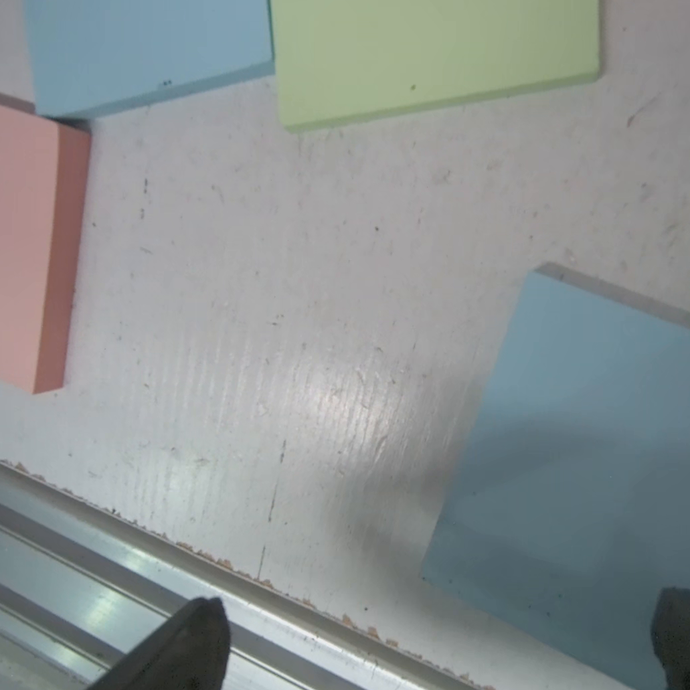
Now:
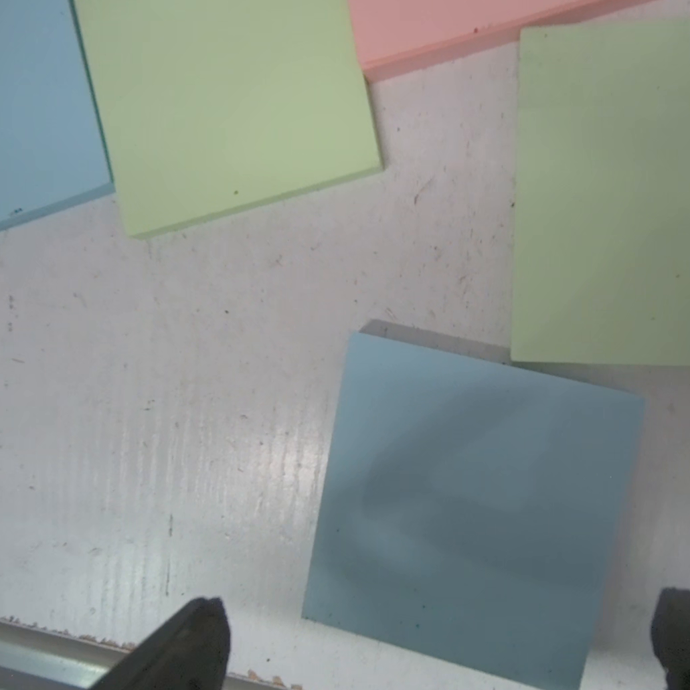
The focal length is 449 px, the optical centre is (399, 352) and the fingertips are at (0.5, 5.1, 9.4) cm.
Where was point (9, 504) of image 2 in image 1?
[123, 398]
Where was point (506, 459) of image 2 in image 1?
out of view
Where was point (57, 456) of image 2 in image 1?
[175, 358]
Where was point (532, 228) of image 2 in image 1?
out of view
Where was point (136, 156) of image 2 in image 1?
[302, 31]
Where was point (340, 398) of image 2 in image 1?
[499, 346]
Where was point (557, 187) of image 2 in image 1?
out of view
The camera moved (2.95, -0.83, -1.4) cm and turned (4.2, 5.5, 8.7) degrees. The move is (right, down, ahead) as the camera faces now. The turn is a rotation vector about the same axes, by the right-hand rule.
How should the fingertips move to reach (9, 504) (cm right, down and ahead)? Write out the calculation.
In image 1: (123, 398)
Lens distortion: small
Corrected for the turn = (123, 398) rotated by (-4.2, -5.5, -8.7) degrees = (69, 484)
Shift in x = 69 - 9 = 60 px
Pixels from centre = 69 - 399 = -330 px
Depth = (focal length * move right - pixels from centre * move ahead) / shift = (449 * 2.95 - (-330) * (-1.4)) / 60 = (1324.55 - 462) / 60 = 862.55 / 60 = 14.4 cm
Right of the camera ~ -12.6 cm
Down from the camera ~ 4.5 cm
From the fingertips = (right, down, depth) - fingertips = (-12.6, 4.5, 14.4) - (0.5, 5.1, 9.4) = (-13.1, -0.6, 5.0) cm
Between the fingers? no
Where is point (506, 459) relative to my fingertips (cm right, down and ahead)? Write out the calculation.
In image 1: out of view, so can't triangulate
Depth by eye ~ 11.3 cm
Right of the camera ~ 2.7 cm
Down from the camera ~ 2.5 cm
From the fingertips = (right, down, depth) - fingertips = (2.7, 2.5, 11.3) - (0.5, 5.1, 9.4) = (2.2, -2.6, 1.9) cm
Between the fingers? no
